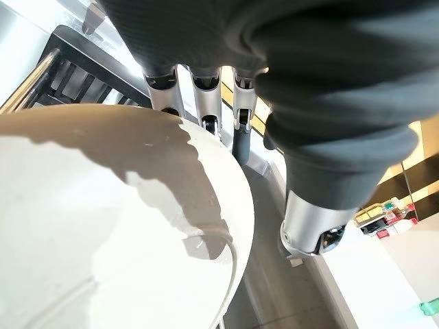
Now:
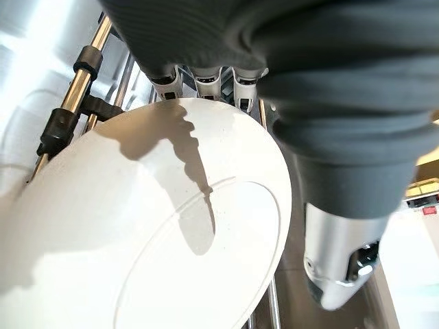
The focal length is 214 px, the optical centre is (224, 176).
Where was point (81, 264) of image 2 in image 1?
out of view
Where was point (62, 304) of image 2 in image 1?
out of view
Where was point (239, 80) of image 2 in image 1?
on the gripper
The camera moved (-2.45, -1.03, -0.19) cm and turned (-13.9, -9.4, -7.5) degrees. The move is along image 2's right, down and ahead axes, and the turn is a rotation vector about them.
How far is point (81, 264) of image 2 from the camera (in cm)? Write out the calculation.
Same point in image 1: out of view, so can't triangulate
Estimated depth: about 7.8 cm
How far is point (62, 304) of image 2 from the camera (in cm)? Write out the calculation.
Same point in image 1: out of view, so can't triangulate
Estimated depth: about 7.5 cm
